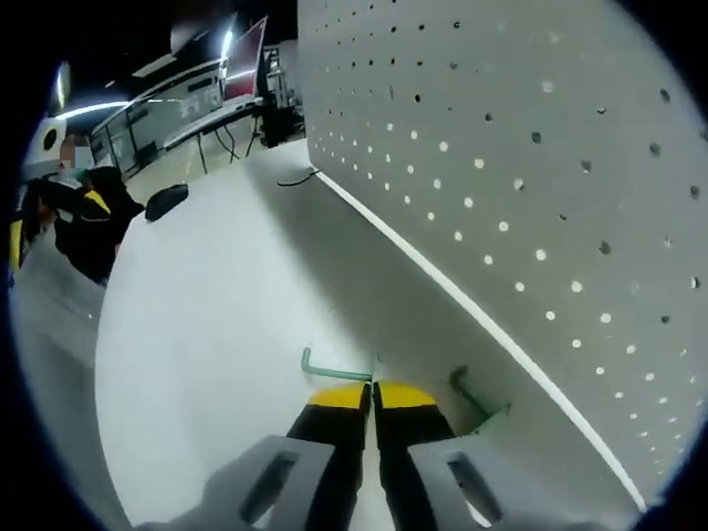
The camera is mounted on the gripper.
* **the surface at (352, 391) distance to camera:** 0.092 meters
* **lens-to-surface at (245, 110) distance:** 0.404 meters
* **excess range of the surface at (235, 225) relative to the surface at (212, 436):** 0.145 meters
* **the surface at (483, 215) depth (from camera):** 0.117 meters
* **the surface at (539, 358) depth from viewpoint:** 0.114 meters
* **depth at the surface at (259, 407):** 0.116 meters
